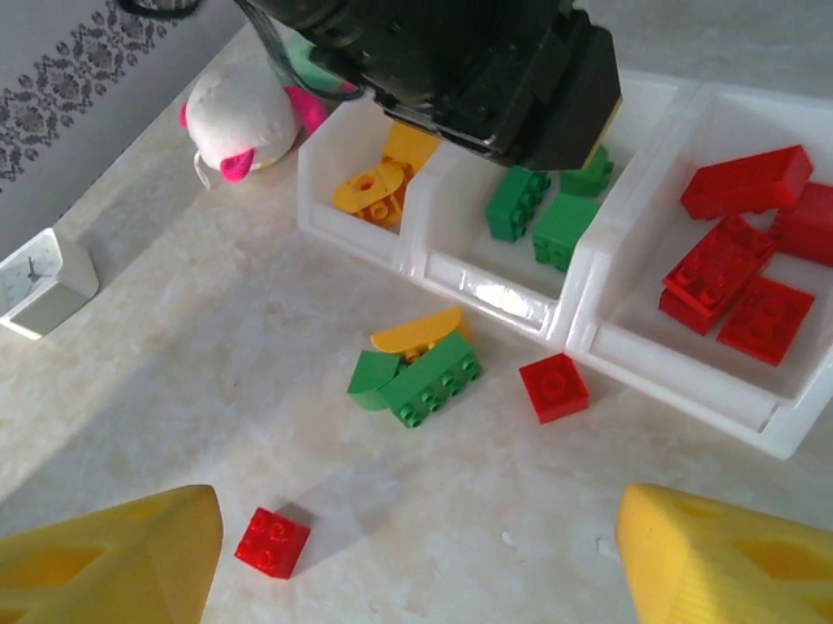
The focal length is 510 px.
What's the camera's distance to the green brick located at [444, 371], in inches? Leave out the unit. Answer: 12.4
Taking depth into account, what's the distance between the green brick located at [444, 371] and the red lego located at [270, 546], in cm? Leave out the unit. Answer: 14.8
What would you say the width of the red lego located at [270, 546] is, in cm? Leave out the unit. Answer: 3.5
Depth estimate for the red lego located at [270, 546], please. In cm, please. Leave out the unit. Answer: 30.4
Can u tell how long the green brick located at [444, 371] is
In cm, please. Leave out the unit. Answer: 6.1
